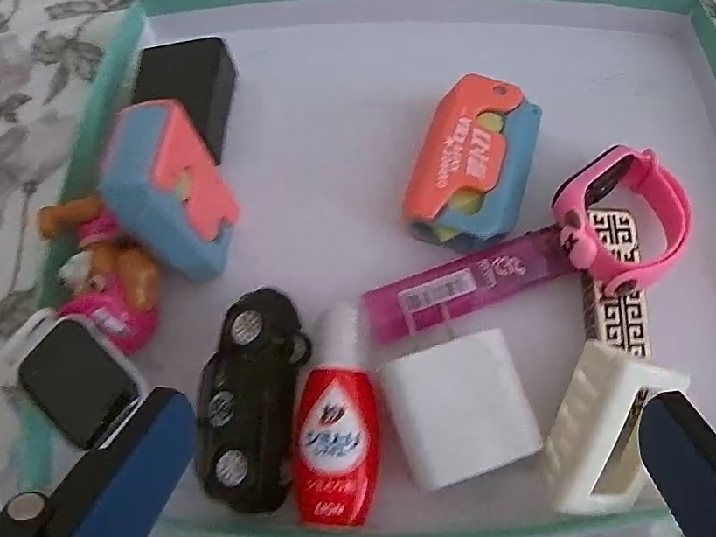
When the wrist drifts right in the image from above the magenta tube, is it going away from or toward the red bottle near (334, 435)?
away from

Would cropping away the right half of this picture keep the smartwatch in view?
yes

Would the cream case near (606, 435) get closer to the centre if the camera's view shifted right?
yes

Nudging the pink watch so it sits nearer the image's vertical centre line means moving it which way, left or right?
left

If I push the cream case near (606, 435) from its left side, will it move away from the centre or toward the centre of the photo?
away from the centre

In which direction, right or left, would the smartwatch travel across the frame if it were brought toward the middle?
right

